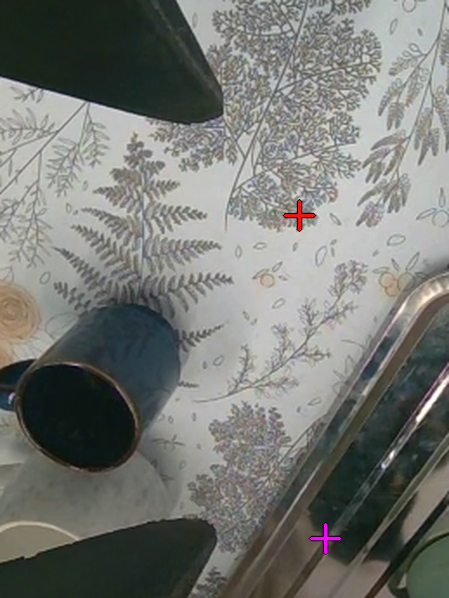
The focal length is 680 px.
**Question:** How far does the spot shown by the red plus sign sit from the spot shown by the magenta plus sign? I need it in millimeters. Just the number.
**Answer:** 209

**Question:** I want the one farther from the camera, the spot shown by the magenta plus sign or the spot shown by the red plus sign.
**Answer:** spot shown by the magenta plus sign

